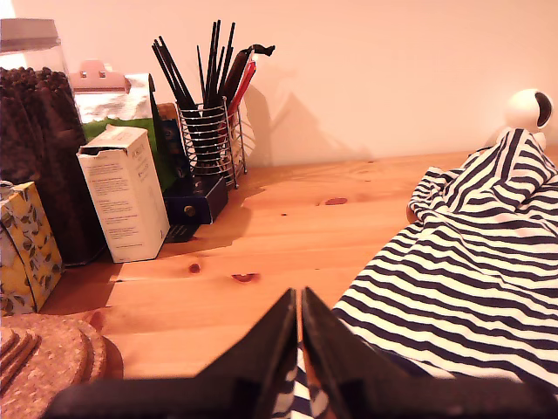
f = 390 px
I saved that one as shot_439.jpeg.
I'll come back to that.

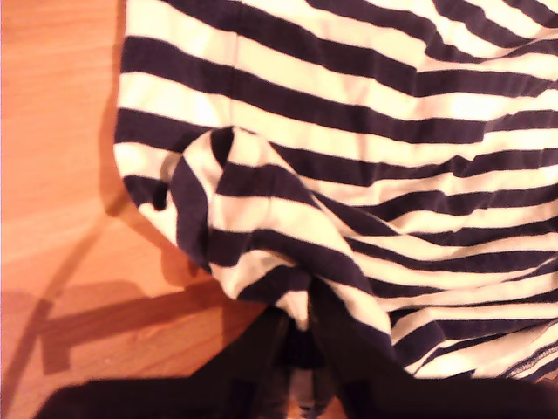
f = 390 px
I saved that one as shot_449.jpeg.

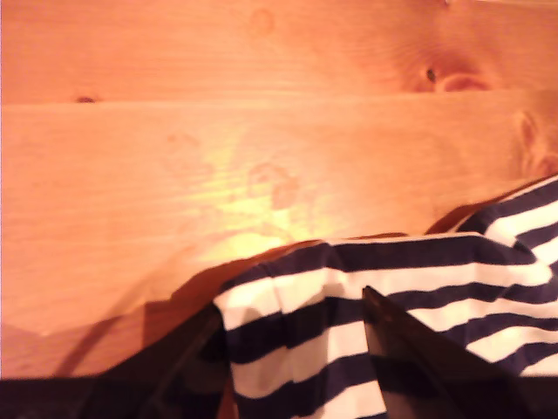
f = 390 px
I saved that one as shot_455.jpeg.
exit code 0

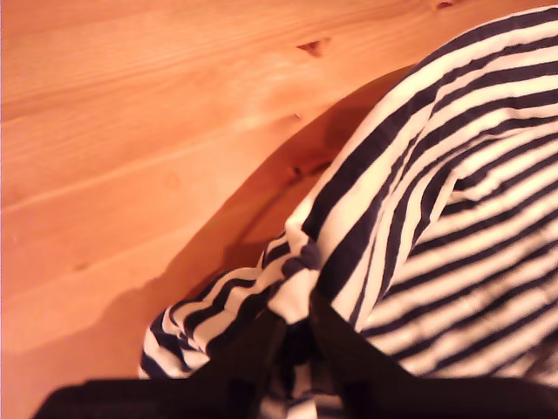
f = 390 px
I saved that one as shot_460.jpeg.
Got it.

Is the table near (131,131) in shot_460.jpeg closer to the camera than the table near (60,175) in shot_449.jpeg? No
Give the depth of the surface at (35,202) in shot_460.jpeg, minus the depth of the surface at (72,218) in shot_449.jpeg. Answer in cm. 10.4 centimeters
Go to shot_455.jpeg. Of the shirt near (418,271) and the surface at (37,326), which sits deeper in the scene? The shirt near (418,271)
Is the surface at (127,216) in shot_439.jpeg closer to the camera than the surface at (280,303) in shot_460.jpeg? No
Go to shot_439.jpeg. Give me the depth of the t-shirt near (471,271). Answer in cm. ~42.7 centimeters
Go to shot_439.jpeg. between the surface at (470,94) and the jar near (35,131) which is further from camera The surface at (470,94)
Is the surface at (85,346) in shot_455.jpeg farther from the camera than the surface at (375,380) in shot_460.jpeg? Yes
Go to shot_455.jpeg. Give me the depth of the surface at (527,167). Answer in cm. ~20.8 centimeters
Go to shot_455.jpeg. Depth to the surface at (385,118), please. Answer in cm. ~17.3 centimeters
